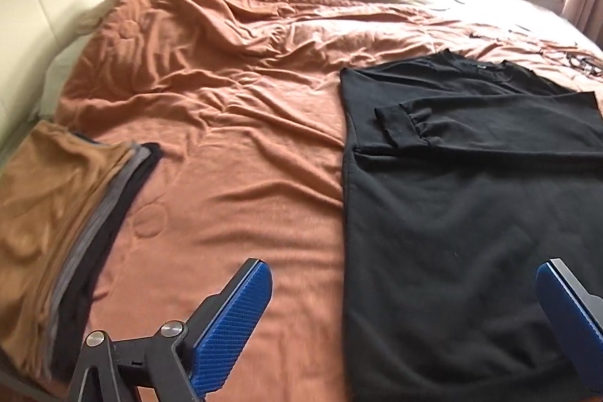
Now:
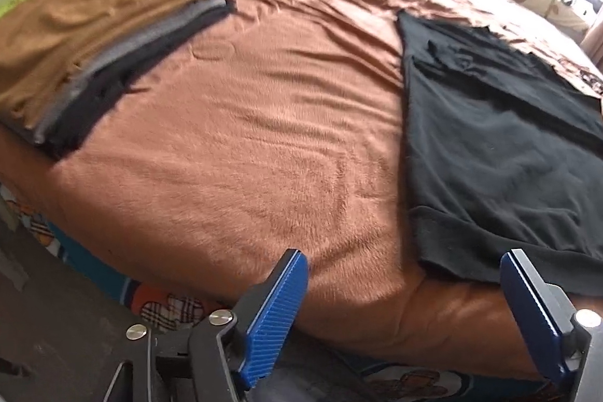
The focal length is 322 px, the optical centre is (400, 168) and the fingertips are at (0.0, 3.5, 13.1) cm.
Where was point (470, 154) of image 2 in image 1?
[427, 277]
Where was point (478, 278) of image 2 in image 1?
out of view
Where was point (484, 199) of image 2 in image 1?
[439, 347]
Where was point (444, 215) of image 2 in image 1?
[386, 393]
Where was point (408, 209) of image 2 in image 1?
[352, 387]
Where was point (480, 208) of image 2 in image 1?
[435, 360]
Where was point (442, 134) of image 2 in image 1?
[391, 263]
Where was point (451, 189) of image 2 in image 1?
[400, 347]
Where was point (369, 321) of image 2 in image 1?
out of view
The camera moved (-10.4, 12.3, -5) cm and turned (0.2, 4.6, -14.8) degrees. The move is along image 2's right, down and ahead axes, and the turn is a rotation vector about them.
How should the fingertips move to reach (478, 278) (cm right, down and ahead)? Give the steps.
Same point in image 1: out of view, so can't triangulate
Depth by eye ≈ 22.8 cm
Right of the camera ≈ 5.9 cm
Down from the camera ≈ 8.3 cm
Offset = (right, down, depth) − fingertips = (5.9, 8.3, 22.8) − (0.0, 3.5, 13.1) = (5.9, 4.8, 9.7) cm
Would closing now pinch that exact spot? no
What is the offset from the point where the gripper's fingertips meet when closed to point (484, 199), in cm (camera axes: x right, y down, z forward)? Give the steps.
Same point in image 1: (439, 347)
Lens distortion: too large to triangulate
Depth by eye ≈ 29.2 cm
Right of the camera ≈ 7.8 cm
Down from the camera ≈ 2.9 cm
Offset = (right, down, depth) − fingertips = (7.8, 2.9, 29.2) − (0.0, 3.5, 13.1) = (7.8, -0.6, 16.1) cm
Would closing now pinch that exact spot? no
